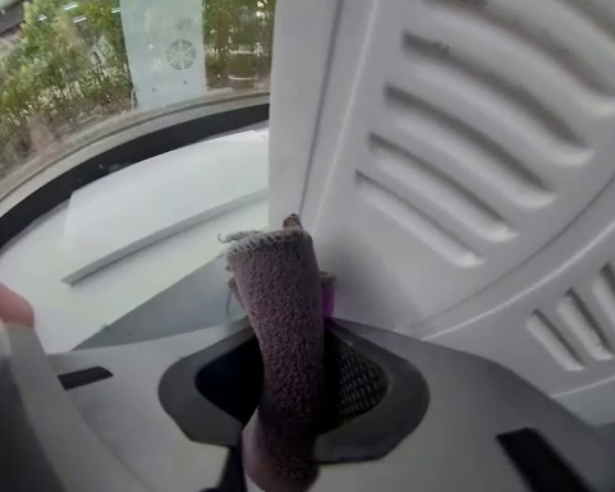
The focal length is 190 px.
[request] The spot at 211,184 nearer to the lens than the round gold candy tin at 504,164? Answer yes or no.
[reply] I can't see the round gold candy tin here.
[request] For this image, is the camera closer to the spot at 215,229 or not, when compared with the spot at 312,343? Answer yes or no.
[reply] No
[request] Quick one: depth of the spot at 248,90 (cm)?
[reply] The range from the camera to the spot at 248,90 is 42.6 cm.
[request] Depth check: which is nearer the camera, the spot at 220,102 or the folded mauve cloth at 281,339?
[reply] Comparing how far the spot at 220,102 and the folded mauve cloth at 281,339 are from the camera, the nearer is the folded mauve cloth at 281,339.
